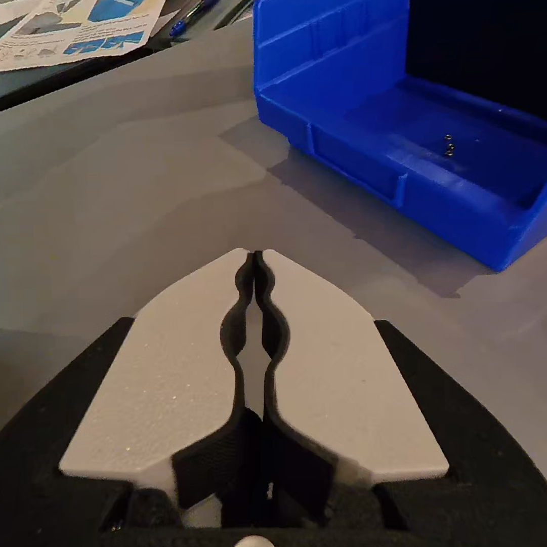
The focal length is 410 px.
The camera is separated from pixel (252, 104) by 38.5 cm.
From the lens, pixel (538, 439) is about 17.3 cm away.
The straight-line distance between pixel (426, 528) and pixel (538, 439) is 14.8 cm.
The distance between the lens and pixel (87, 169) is 35.2 cm.
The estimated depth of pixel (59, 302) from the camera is 25.6 cm.
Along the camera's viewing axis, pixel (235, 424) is 7.0 cm out.
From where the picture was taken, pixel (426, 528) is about 5.7 cm away.
